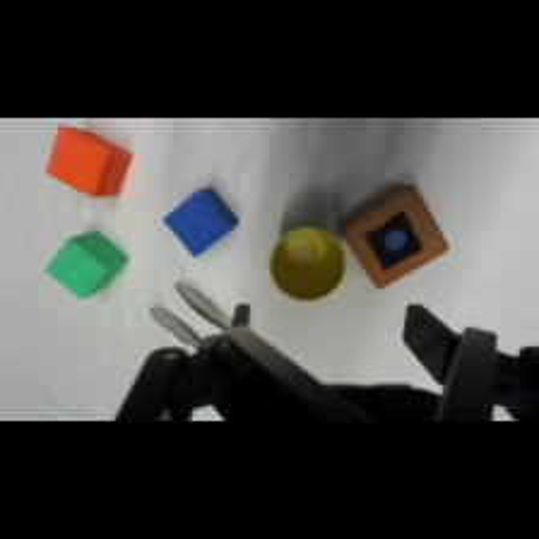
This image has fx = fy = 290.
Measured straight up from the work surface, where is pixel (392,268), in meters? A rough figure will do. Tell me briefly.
It's 0.04 m up.
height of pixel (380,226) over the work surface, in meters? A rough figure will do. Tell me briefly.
Its height is 0.04 m.
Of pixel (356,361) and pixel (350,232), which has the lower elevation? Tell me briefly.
Pixel (356,361) is lower.
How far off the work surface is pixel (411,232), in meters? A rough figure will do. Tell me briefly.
It's 0.04 m up.
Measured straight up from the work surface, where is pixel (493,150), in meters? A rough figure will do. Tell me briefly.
Its height is 0.00 m.
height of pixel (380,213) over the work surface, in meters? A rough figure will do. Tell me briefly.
Its height is 0.04 m.
